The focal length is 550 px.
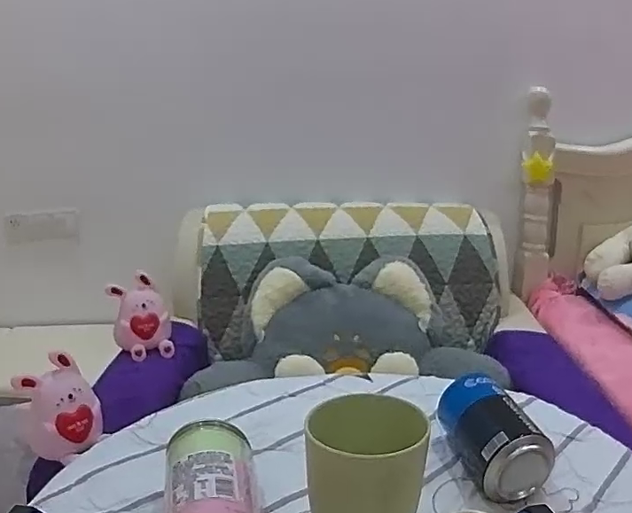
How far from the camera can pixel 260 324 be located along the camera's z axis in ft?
3.568

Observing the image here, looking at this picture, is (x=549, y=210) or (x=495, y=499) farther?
(x=549, y=210)

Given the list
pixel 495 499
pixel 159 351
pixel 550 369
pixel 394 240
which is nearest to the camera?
pixel 495 499

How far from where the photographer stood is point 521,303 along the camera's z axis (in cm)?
127.6

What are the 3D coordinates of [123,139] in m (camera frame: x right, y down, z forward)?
(-0.478, -0.310, 1.309)

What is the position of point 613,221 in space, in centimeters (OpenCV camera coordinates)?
(79.5, -12.4, 131.1)

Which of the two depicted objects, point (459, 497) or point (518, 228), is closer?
point (459, 497)

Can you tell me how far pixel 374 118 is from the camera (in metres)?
1.288

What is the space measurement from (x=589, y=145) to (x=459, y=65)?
0.397m

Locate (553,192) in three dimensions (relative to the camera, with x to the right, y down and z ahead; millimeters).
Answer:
(602, -180, 1298)

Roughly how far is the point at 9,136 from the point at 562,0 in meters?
1.486

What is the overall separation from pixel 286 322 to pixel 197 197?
1.528 feet

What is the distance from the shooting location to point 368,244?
1.202 metres

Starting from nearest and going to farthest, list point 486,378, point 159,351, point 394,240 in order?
point 486,378 → point 159,351 → point 394,240

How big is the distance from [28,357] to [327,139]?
3.074 ft

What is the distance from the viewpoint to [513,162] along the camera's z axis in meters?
1.303

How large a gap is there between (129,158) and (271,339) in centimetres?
62.7

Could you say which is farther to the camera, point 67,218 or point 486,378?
point 67,218

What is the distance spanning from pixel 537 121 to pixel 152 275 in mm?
1061

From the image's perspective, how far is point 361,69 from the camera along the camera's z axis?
4.120ft

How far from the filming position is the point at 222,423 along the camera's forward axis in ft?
1.293

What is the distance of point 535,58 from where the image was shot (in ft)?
4.049

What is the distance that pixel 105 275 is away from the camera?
1.410 metres
